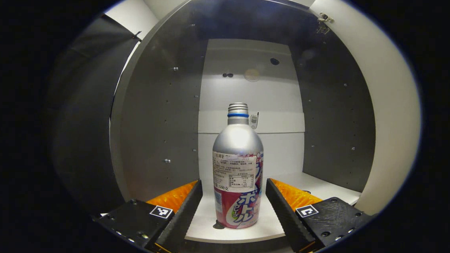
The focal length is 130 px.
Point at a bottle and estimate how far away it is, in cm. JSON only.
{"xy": [238, 168], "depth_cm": 12.2}
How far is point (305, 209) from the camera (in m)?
0.066
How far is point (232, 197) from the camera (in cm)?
12.1
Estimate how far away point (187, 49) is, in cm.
21.9
